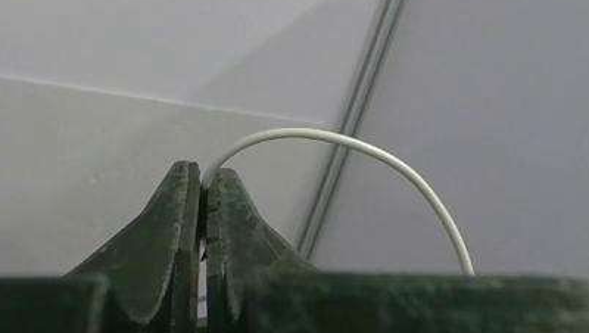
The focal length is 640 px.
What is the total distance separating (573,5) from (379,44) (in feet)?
0.957

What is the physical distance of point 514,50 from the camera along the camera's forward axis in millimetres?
924

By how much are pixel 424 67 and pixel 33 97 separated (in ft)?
1.956

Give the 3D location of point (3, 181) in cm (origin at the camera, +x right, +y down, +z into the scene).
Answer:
(-34.9, 2.0, 73.0)

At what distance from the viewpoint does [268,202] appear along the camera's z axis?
106.3cm

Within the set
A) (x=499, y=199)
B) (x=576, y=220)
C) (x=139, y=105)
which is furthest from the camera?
(x=499, y=199)

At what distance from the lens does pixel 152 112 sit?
0.831 metres

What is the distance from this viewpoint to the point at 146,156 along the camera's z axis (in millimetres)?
855

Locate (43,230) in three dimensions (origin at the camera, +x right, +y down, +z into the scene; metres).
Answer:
(-0.324, 0.083, 0.797)

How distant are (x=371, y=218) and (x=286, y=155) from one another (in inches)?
7.20

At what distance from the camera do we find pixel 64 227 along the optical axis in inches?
32.20

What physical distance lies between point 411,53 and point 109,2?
50.8 cm

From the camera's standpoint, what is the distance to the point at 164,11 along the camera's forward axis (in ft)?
2.537

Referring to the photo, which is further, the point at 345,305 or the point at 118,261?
the point at 118,261

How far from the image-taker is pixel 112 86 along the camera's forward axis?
0.771m

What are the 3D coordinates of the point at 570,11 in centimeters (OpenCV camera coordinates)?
(36.0, -20.7, 87.2)

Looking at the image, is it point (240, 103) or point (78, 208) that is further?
point (240, 103)

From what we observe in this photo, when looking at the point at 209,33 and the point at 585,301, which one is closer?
the point at 585,301

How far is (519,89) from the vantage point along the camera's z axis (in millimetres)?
922

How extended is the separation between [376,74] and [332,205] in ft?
0.804

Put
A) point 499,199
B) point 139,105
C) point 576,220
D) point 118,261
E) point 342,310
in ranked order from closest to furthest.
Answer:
1. point 342,310
2. point 118,261
3. point 139,105
4. point 576,220
5. point 499,199

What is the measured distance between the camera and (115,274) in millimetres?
83

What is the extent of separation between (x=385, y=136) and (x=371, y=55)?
13.4 cm
